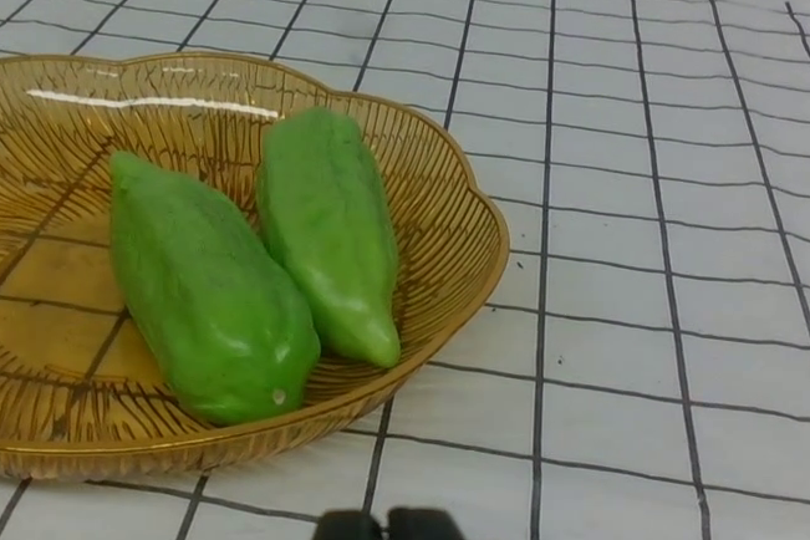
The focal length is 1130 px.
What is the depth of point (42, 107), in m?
0.465
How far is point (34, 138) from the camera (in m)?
0.466
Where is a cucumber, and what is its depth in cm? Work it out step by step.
Location: (217, 304)
Edges: (134, 319), (264, 248)
Apparent size = sqrt((264 - 134)^2 + (319 - 248)^2) = 148 px
True size ≈ 4.6 cm
Depth = focal length * true size / apparent size = 1130 * 4.6 / 148 = 35.1 cm
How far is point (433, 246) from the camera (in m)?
0.400
